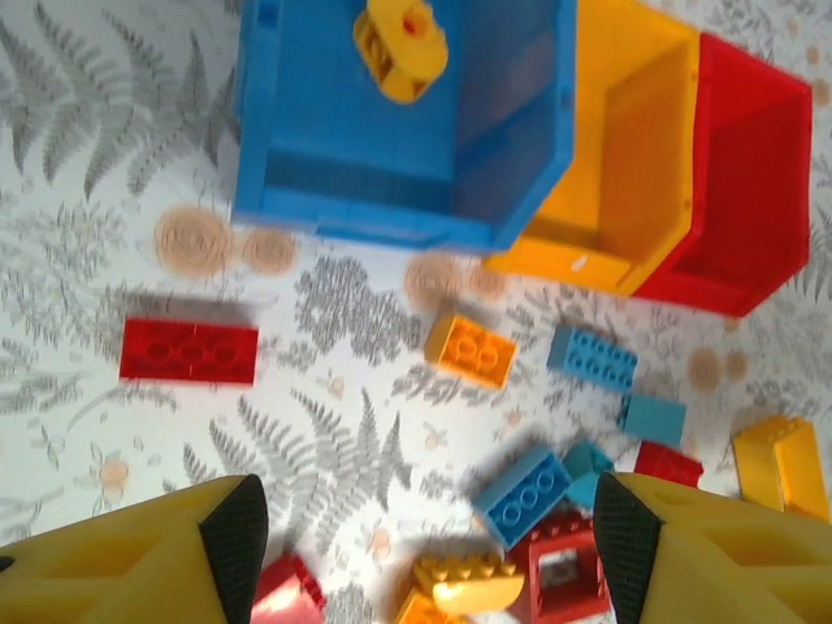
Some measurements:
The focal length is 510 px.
Q1. Which gripper side, right or left, should face the red block at (160, 350) for a sideways push, as the camera sees it?
A. right
B. left
A1. B.

Q2. If this photo were flipped vertically, top to bottom, would the red block at (160, 350) be on the right or left side of the yellow-orange lego at (463, 347)?
A. right
B. left
A2. B.

